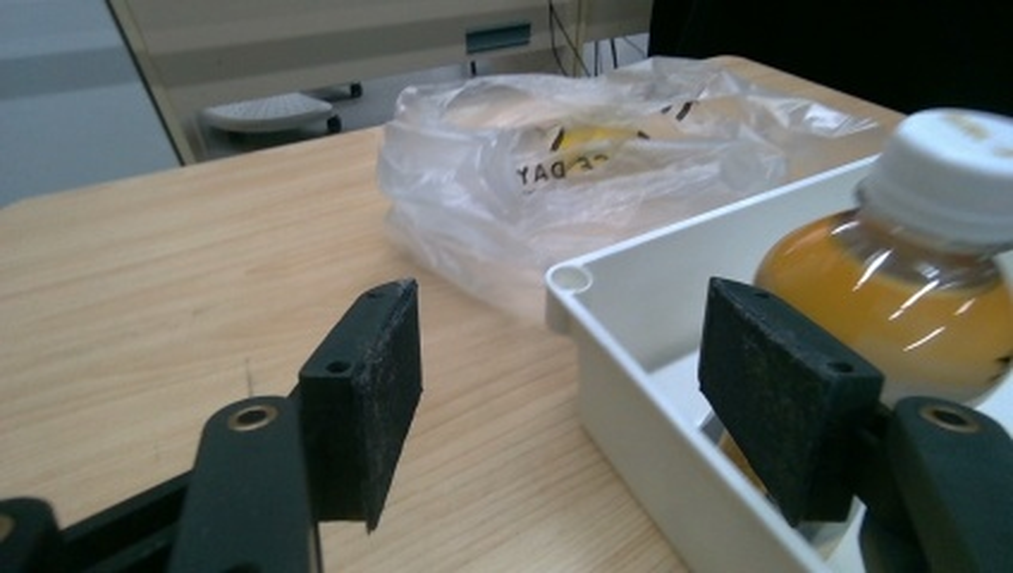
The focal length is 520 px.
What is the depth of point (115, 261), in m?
0.346
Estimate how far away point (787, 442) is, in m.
0.076
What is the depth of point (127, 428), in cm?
24.4
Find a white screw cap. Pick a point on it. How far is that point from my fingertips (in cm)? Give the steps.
Where the fingertips would meet: pixel (554, 316), depth ≈ 11.2 cm
White screw cap: pixel (952, 163), depth ≈ 10.0 cm
Forward = object depth − fingertip depth = 10.0 − 11.2 = -1.2 cm
Right of the fingertips ≈ 7.6 cm
Down from the fingertips ≈ -3.0 cm
Distance = √(forward² + right² + down²) = √((-1.2)² + 7.6² + (-3.0)²) = 8.3 cm
